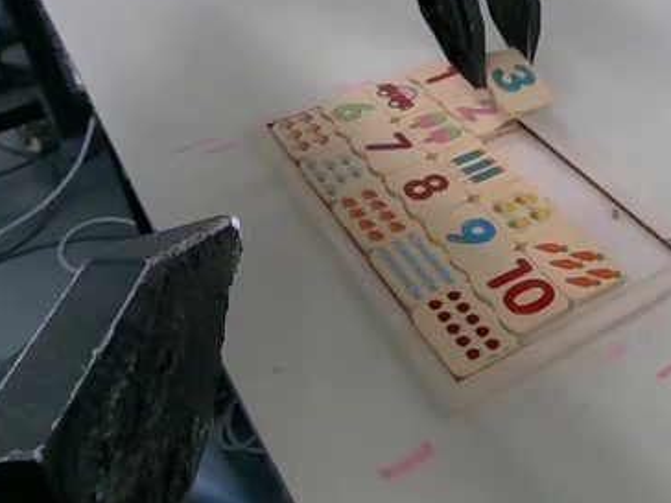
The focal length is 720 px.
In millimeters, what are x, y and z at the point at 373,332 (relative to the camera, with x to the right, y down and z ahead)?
(15, 30, 275)

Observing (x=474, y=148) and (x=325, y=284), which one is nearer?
(x=325, y=284)

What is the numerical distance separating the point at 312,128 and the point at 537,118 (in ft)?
0.38

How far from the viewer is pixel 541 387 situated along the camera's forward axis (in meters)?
0.25

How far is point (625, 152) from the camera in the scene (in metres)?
0.33

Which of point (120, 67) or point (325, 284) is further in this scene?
point (120, 67)

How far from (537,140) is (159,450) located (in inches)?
11.78

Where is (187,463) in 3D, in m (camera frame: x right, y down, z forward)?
(-0.016, 0.023, 0.085)

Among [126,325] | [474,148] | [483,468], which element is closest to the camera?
[126,325]

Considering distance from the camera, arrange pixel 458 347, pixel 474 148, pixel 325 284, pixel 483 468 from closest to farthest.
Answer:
pixel 483 468
pixel 458 347
pixel 325 284
pixel 474 148

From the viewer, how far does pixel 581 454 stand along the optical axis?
231mm

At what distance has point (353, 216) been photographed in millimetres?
319

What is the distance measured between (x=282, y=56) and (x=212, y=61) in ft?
0.14

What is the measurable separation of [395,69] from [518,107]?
0.299ft

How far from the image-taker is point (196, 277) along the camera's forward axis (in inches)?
3.51

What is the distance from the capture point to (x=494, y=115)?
360mm

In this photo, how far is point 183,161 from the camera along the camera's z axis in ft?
1.20

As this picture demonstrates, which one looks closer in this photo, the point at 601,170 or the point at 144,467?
the point at 144,467

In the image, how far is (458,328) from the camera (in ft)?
0.88

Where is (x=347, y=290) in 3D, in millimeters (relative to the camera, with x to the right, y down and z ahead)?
(5, 15, 292)

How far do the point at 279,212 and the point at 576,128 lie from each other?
153mm

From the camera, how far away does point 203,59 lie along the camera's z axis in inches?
17.05

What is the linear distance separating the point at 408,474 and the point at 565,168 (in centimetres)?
16.6
